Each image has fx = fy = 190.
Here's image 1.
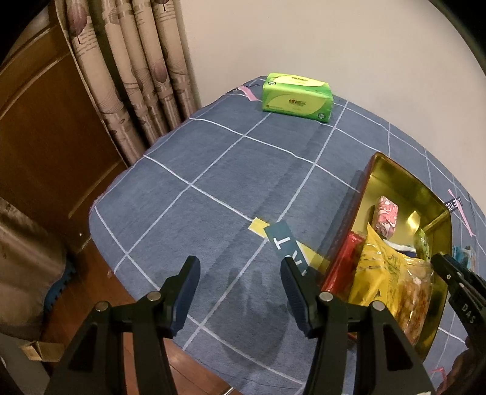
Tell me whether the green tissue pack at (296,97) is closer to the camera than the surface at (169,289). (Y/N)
N.
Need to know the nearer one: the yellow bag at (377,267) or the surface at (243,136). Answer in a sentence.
In this photo, of the yellow bag at (377,267) and the surface at (243,136), the one closer to the camera is the yellow bag at (377,267).
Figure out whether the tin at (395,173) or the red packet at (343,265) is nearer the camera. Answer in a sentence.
Of the tin at (395,173) and the red packet at (343,265), the one nearer the lens is the red packet.
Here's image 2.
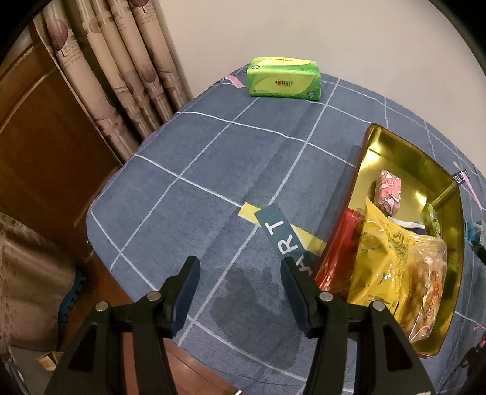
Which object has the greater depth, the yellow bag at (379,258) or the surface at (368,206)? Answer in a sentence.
Of the yellow bag at (379,258) and the surface at (368,206), the one with the larger depth is the surface at (368,206).
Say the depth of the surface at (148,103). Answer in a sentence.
The surface at (148,103) appears at a camera distance of 588 mm.
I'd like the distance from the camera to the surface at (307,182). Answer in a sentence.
The range from the camera to the surface at (307,182) is 205 mm.
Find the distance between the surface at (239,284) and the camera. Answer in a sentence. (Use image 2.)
Seen from the camera, the surface at (239,284) lies at a depth of 162 mm.
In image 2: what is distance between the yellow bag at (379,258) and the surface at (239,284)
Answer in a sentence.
A string stretched from the yellow bag at (379,258) to the surface at (239,284) would measure 121 mm.
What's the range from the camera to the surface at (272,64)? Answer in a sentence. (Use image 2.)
The camera is separated from the surface at (272,64) by 259 mm.
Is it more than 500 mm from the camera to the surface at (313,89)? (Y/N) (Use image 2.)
N.
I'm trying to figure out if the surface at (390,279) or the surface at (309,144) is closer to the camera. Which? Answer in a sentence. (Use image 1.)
Between the surface at (309,144) and the surface at (390,279), the nearer to the camera turns out to be the surface at (390,279).
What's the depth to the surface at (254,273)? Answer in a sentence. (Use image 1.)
The camera is separated from the surface at (254,273) by 182 mm.
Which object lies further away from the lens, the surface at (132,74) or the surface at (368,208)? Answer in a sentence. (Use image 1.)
Between the surface at (368,208) and the surface at (132,74), the one that lies farther from the camera is the surface at (132,74).
